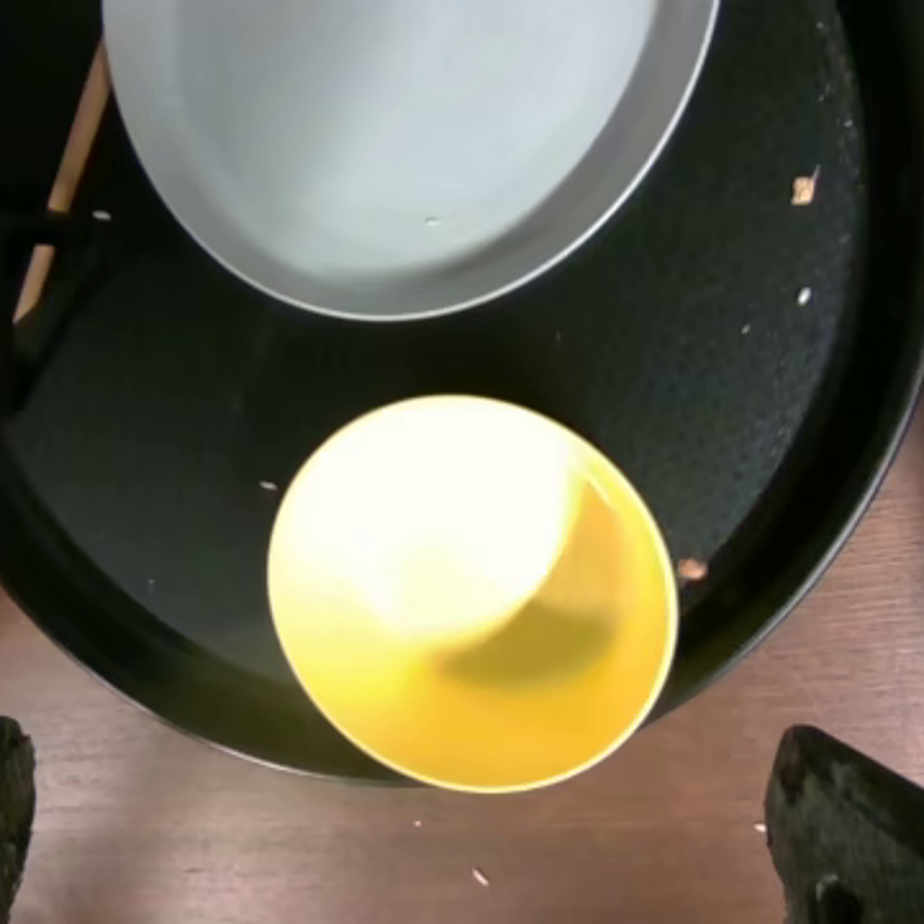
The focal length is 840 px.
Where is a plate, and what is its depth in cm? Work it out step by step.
Location: (404, 129)
Endpoints: (139, 160), (650, 160)
Apparent size = 650 - 139 = 511 px
True size ~ 15.9 cm
Distance = focal length * true size / apparent size = 840 * 15.9 / 511 = 26.1 cm
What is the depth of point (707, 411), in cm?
25.4
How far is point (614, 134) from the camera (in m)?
0.24
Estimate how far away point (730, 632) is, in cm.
24.9
